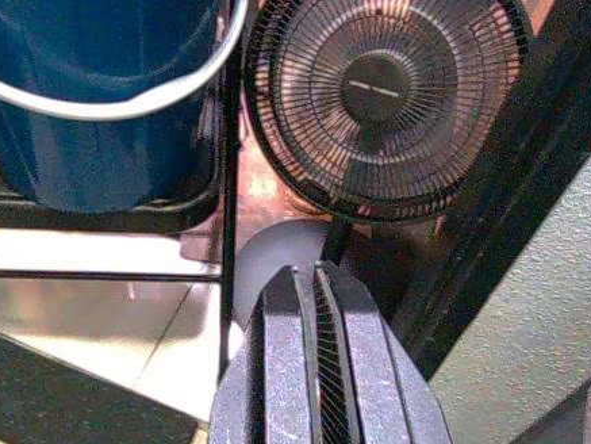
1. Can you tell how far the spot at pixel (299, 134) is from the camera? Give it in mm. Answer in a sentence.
The range from the camera to the spot at pixel (299, 134) is 677 millimeters.
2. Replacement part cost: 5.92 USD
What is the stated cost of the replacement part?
The stated cost of the replacement part is 5.92 USD.
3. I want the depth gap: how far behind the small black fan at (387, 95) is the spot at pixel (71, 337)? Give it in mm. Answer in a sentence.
The depth of the spot at pixel (71, 337) exceeds that of the small black fan at (387, 95) by 228 millimeters.
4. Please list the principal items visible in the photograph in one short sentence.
The photograph shows a blue bucket with a white handle, a black fan, a black tray-like surface beneath the bucket, and the jaws of a gripper.
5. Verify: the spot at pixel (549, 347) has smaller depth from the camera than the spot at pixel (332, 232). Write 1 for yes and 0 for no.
1
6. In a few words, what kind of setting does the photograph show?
A cluttered indoor floor area
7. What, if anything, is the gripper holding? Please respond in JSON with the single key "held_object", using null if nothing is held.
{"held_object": null}
